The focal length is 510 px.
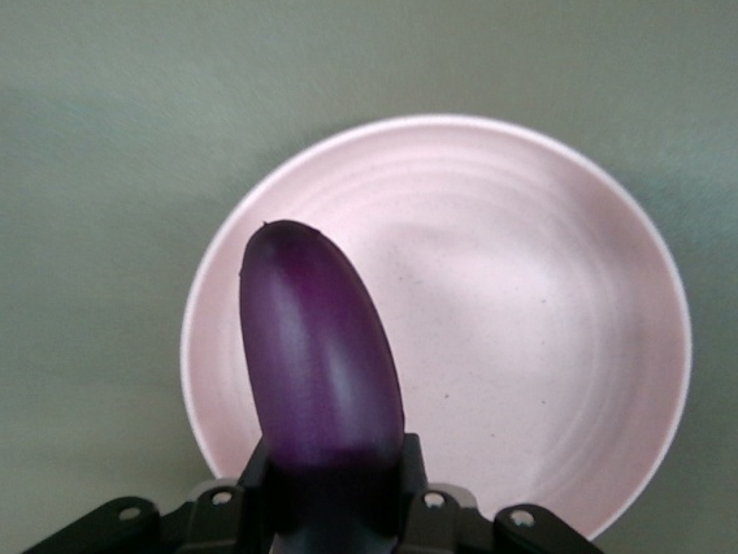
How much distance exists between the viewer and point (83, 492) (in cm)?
24.4

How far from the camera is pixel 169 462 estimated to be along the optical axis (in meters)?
0.24

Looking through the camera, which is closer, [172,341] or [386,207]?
[386,207]

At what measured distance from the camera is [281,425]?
12.2 centimetres

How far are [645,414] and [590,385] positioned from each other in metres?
0.02

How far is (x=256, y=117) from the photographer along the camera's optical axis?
0.672 ft

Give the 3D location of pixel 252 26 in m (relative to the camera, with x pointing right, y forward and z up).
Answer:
(-0.045, 0.198, 0.098)

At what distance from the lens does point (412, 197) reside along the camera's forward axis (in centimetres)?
19.8

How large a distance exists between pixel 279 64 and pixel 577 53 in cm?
11.7

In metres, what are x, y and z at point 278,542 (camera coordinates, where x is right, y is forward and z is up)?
(-0.024, 0.132, -0.071)

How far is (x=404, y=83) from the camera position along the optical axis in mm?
200

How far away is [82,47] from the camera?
20.2cm

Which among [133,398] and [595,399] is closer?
[595,399]

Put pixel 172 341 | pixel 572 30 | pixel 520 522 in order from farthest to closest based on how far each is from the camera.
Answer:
pixel 172 341 → pixel 572 30 → pixel 520 522

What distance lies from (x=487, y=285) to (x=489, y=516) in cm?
10.6

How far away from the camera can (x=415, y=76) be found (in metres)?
0.20

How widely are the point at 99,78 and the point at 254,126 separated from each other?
0.214 feet

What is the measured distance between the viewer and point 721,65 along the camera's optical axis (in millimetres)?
196

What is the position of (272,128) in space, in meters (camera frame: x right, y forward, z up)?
(-0.039, 0.205, 0.060)

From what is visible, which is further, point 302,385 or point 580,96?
point 580,96

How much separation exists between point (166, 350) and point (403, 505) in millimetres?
147

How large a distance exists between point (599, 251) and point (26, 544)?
0.31m

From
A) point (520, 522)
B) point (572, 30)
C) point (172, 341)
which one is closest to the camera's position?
point (520, 522)
